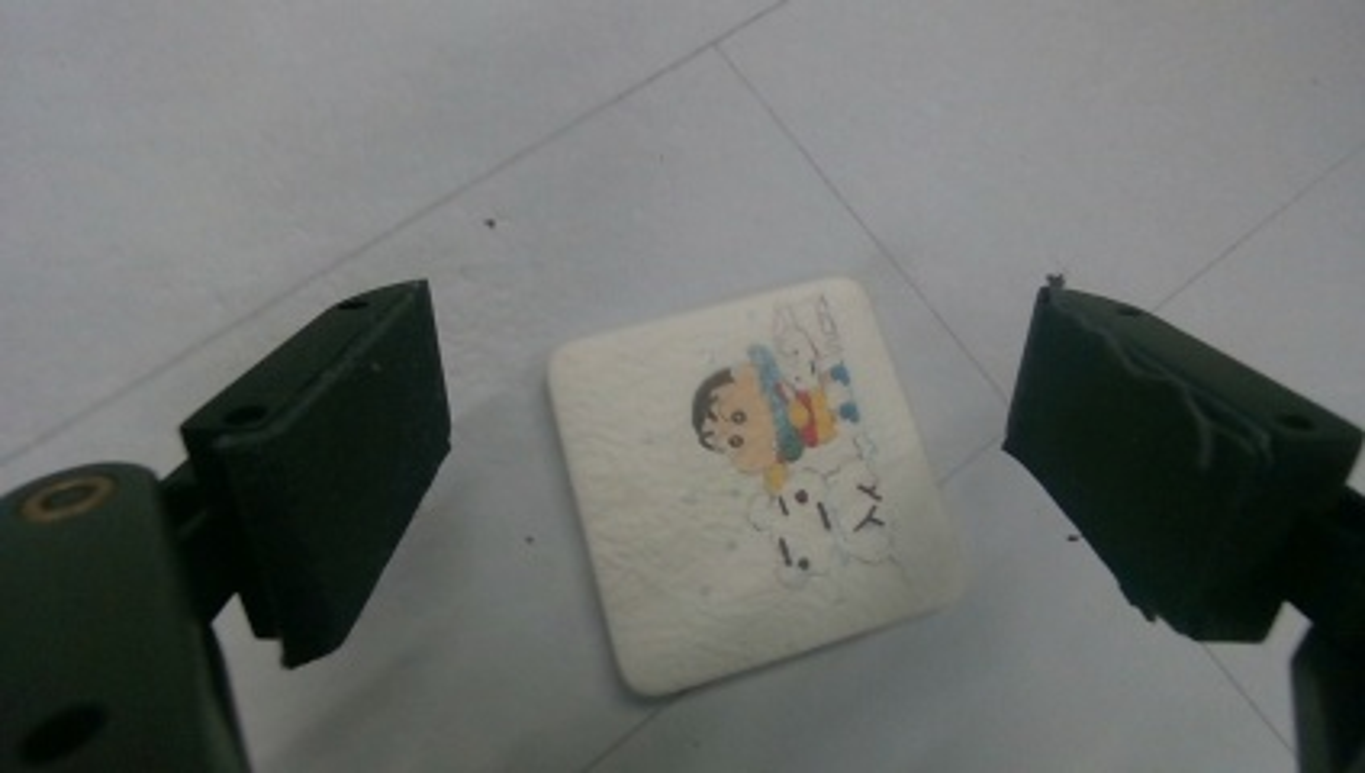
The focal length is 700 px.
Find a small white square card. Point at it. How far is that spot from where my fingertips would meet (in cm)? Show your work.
Where the fingertips would meet: at (713, 356), depth ≈ 10.8 cm
Small white square card: at (751, 481), depth ≈ 11.7 cm
Ahead = object depth − fingertip depth = 11.7 − 10.8 = 0.9 cm
Right of the fingertips ≈ 0.7 cm
Down from the fingertips ≈ 2.0 cm
Total distance = √(ahead² + right² + down²) = √(0.9² + 0.7² + 2.0²) = 2.3 cm
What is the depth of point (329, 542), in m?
0.073
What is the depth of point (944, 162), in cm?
13.7
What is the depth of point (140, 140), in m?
0.127
